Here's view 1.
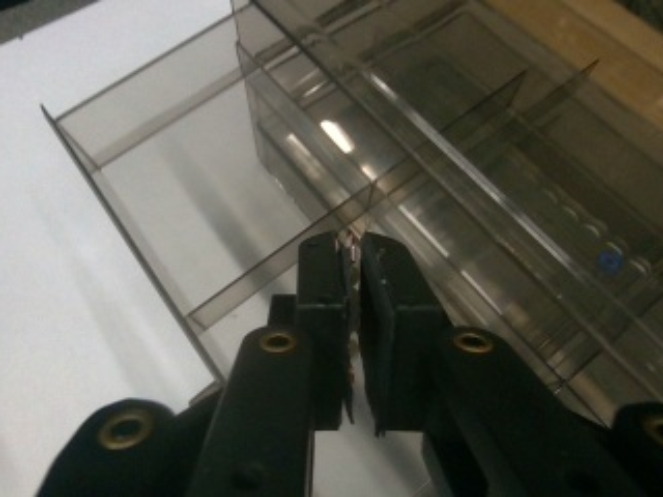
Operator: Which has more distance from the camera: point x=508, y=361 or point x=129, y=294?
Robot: point x=129, y=294
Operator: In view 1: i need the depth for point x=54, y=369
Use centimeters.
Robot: 19.1 centimeters
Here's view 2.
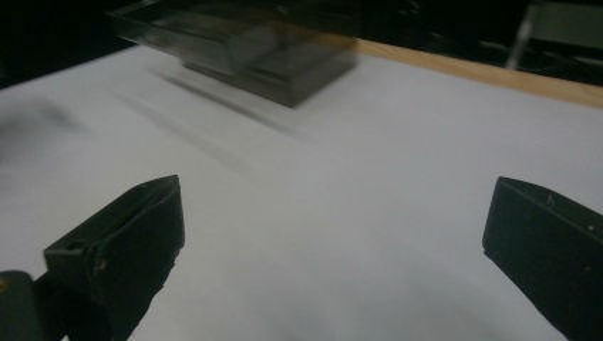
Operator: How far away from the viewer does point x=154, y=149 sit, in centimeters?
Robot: 31.6 centimeters
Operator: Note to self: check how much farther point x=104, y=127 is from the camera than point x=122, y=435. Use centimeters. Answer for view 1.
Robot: 8.5 centimeters
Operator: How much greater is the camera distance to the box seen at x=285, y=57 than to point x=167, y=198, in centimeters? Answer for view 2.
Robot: 23.4 centimeters
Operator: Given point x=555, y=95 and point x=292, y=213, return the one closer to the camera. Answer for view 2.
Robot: point x=292, y=213
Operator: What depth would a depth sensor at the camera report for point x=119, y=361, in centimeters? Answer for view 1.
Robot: 19.5 centimeters
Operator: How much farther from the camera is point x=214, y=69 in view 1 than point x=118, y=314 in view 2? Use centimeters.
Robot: 9.8 centimeters
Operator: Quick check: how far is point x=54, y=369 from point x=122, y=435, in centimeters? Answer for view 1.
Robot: 16.6 centimeters
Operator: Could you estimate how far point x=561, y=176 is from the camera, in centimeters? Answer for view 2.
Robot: 24.1 centimeters
